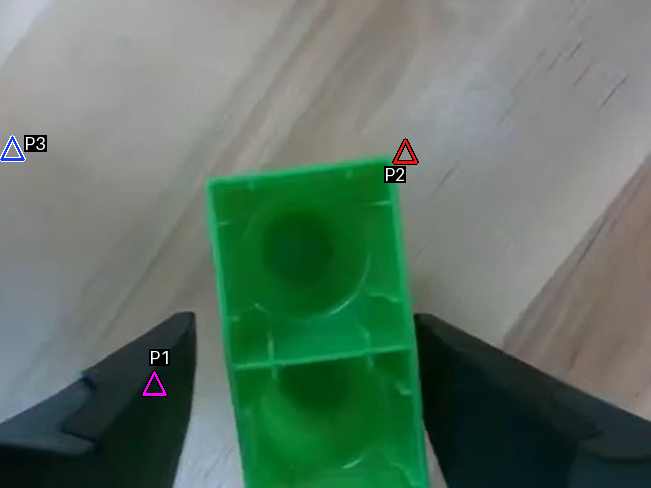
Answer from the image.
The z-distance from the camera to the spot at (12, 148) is 11 cm.
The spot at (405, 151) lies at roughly 12 cm from the camera.
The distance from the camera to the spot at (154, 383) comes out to 7 cm.
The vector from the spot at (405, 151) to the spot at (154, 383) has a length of 8 cm.
